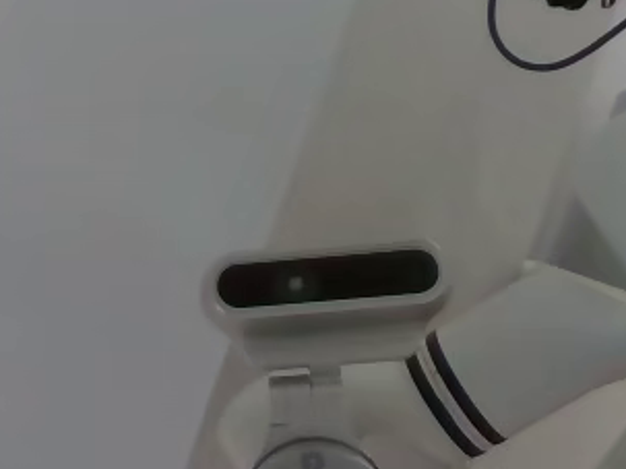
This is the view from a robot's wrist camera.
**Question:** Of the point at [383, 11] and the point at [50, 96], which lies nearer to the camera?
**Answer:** The point at [50, 96].

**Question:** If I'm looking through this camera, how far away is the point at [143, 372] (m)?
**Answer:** 0.92 m.

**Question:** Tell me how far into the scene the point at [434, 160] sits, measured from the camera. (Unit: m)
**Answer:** 1.93 m.

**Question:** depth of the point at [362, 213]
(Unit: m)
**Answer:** 1.94 m.

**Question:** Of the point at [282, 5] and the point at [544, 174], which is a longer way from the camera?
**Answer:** The point at [544, 174].

